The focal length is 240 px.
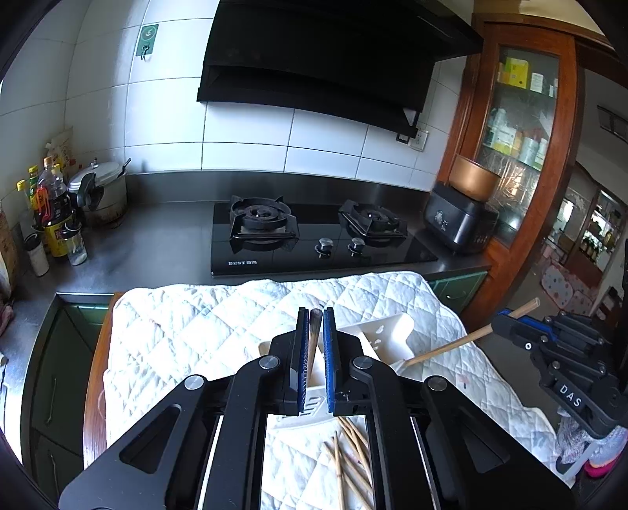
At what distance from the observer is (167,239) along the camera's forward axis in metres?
0.59

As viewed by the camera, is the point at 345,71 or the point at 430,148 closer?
the point at 345,71

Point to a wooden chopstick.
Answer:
(313,337)

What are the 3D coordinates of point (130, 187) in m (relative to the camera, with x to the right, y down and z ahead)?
(-0.696, -0.247, 0.680)

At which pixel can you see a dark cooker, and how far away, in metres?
[459, 224], 0.824 metres

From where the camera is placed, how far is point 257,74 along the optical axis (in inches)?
24.36

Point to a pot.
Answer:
[102,192]

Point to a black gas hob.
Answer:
(314, 235)

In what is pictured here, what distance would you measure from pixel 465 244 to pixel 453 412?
0.97 metres

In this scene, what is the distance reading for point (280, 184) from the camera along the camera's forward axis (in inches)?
36.11

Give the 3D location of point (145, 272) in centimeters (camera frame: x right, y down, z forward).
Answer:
(-40.7, 4.3, 47.0)

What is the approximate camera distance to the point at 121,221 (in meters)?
0.61

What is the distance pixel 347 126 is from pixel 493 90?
32.76 inches

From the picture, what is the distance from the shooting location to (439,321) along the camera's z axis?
49.2cm

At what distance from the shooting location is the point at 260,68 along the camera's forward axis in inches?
23.99

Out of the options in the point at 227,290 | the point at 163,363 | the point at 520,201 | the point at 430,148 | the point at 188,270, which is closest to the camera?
the point at 163,363

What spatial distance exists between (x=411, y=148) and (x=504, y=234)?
2.005 feet

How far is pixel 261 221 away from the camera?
688mm

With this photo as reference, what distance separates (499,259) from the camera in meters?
0.88

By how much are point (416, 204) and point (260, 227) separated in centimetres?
88.3

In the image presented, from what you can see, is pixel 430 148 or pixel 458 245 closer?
pixel 458 245
